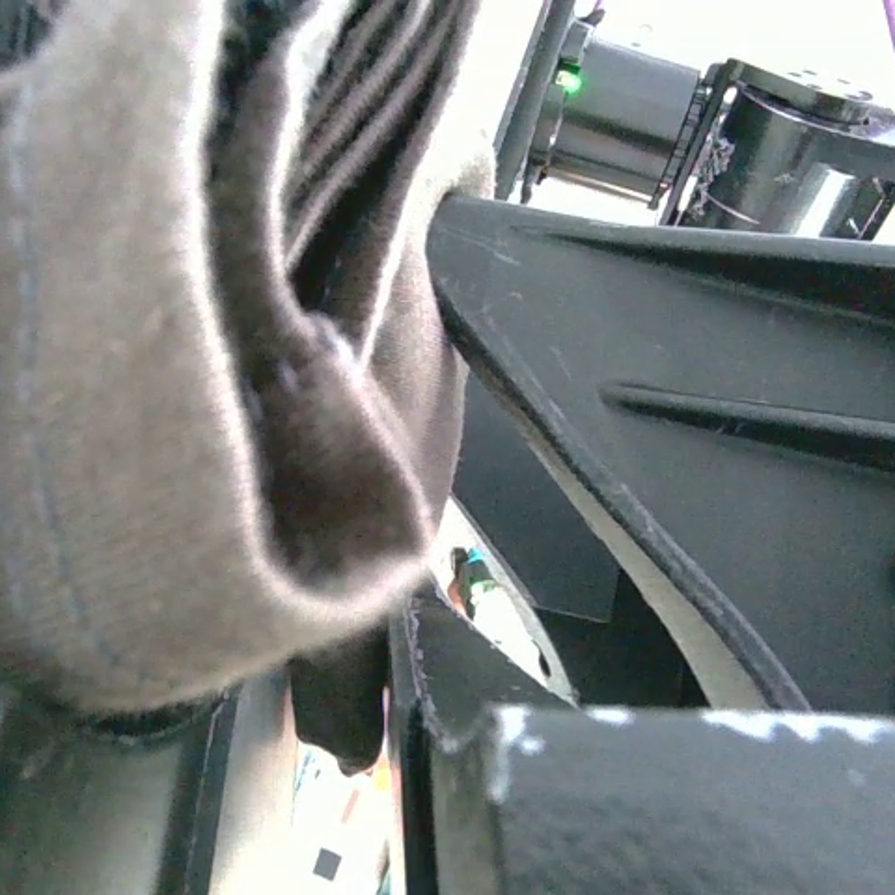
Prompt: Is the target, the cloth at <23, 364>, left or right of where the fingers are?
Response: Left, judging by the image.

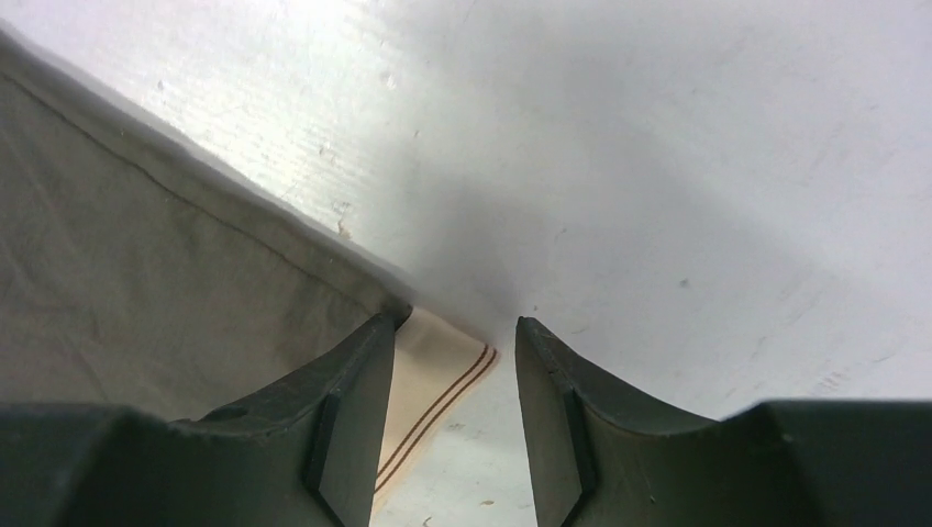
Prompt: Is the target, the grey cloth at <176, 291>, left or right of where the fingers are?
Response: Left, judging by the image.

